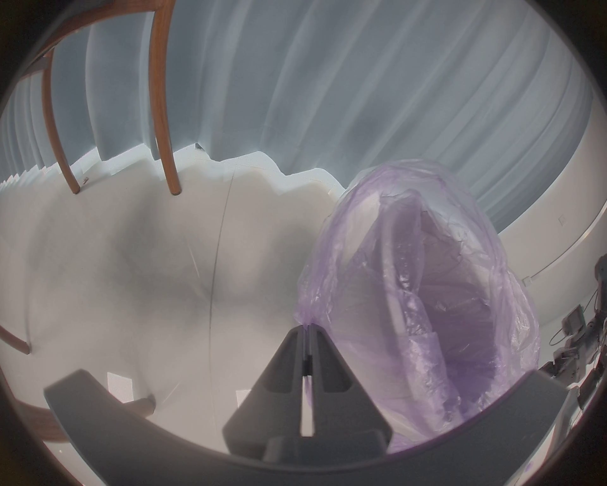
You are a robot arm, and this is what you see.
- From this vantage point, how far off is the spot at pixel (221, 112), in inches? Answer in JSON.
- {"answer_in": 10.5}
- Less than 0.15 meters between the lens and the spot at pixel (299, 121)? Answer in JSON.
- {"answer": false}
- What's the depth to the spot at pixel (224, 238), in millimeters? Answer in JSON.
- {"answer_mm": 320}
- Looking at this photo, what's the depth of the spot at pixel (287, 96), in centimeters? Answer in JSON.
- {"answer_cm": 31.4}
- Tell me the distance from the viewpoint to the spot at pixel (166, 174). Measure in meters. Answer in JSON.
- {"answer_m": 0.269}
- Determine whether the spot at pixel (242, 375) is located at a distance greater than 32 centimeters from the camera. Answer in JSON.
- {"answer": false}
